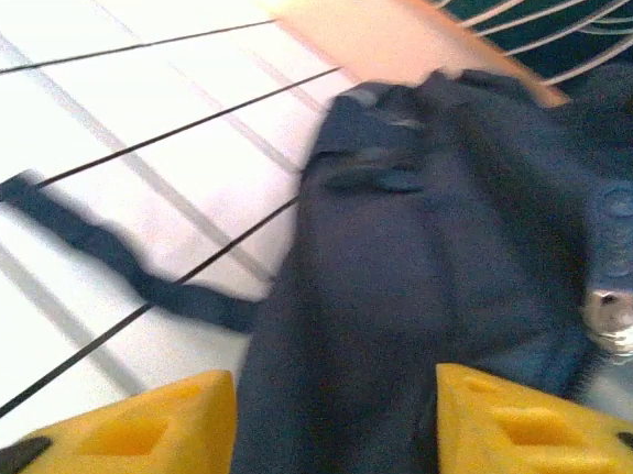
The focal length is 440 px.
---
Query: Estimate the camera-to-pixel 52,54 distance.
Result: ~12.7 inches.
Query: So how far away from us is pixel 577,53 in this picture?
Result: ~15.0 inches.
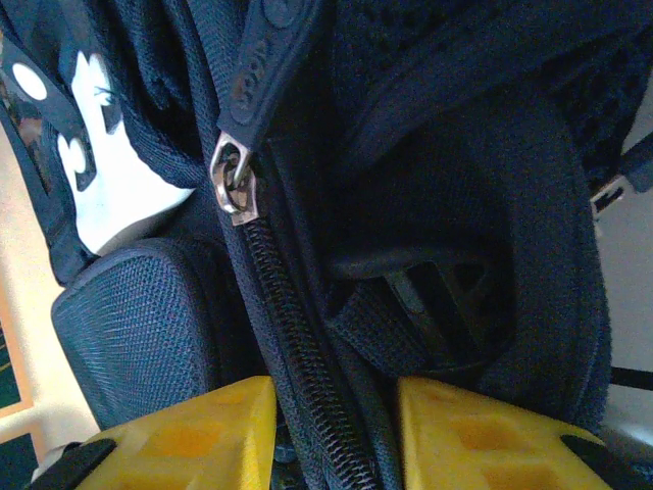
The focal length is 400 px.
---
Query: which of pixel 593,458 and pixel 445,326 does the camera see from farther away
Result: Pixel 445,326.
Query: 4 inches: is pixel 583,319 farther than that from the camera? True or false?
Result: False.
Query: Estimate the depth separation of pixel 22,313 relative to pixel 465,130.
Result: ~17.9 inches.
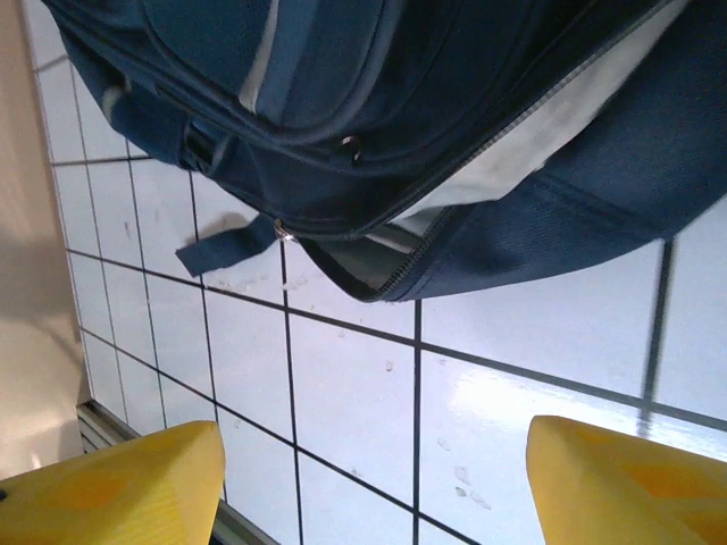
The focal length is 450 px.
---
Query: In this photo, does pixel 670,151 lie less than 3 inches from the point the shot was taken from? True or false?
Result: False.
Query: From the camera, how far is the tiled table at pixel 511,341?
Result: ~7.6 inches.
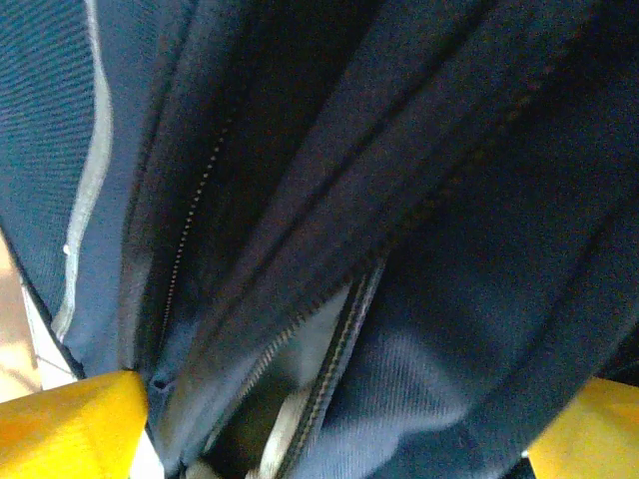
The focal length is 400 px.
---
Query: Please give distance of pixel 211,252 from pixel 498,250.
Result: ~2.4 inches.
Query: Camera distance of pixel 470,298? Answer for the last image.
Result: ~3.1 inches.
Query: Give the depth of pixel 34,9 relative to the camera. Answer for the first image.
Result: ~13.8 inches.
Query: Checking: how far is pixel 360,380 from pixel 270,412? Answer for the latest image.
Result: ~1.0 inches.
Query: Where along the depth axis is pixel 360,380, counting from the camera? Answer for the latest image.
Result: ~3.3 inches.
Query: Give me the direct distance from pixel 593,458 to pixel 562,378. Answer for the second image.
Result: ~0.6 inches.
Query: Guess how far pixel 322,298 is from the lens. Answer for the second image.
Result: ~3.3 inches.
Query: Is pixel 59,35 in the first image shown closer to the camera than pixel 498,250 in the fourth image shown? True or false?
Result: False.
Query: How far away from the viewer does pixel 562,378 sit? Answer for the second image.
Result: ~2.8 inches.
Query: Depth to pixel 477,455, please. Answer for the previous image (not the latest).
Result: ~8.4 inches.
